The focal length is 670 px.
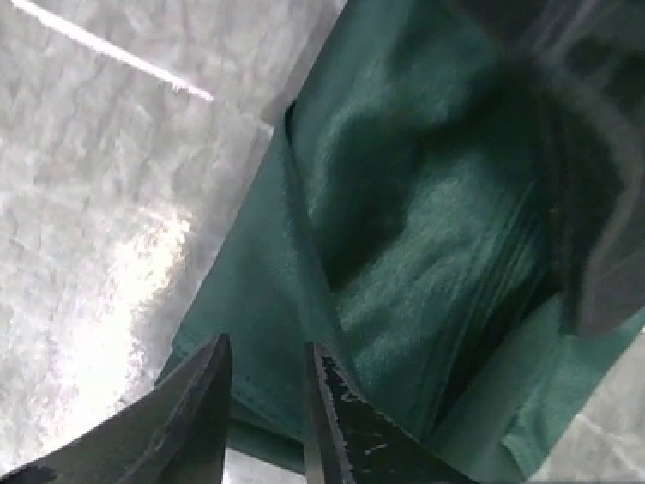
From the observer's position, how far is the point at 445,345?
0.19 meters

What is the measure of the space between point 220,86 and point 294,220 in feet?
0.14

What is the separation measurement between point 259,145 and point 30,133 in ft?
0.21

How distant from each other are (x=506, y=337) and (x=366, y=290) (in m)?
0.04

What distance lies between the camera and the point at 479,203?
190 millimetres

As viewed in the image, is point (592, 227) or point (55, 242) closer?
point (592, 227)

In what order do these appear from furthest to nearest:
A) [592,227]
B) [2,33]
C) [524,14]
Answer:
[2,33] > [592,227] > [524,14]

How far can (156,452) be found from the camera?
0.08 m

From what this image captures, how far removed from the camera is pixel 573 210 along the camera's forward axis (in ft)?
0.44

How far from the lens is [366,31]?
0.18 metres

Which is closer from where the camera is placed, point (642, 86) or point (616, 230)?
point (642, 86)

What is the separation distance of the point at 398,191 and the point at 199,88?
0.06m

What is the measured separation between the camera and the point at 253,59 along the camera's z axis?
18.8 centimetres

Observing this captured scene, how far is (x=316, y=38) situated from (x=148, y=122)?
5.2 cm

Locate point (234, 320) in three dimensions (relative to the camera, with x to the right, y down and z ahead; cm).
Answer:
(-2.5, 2.2, 18.5)

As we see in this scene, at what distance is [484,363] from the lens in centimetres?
19.2

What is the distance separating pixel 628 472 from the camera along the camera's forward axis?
20.6 centimetres

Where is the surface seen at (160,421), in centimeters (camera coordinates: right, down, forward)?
(-2.3, 2.6, 9.4)

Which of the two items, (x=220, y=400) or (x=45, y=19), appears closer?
(x=220, y=400)

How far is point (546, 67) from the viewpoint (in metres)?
0.08

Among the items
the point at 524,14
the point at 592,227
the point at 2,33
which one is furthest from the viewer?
the point at 2,33

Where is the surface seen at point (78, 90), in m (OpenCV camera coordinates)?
(-0.067, -0.042, 0.183)

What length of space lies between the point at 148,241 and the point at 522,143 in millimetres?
107
